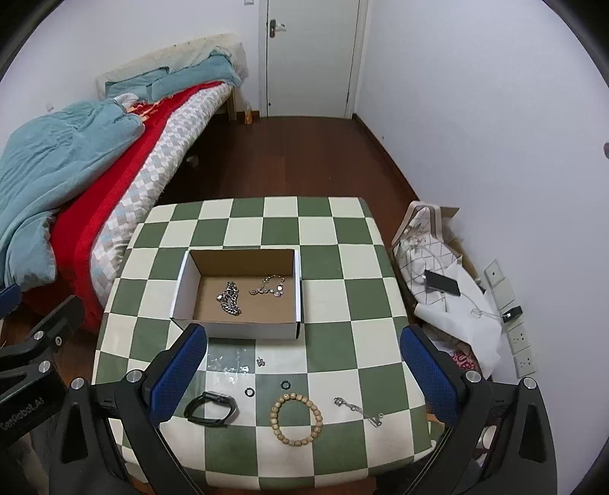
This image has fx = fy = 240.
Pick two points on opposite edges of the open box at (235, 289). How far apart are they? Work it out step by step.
Physical size ~ 13.7 cm
Endpoints: (235, 249), (235, 338)
Size in pixels = 338 - 249 = 89 px
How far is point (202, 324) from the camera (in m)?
0.289
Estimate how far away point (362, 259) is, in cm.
44.8
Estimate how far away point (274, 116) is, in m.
2.049
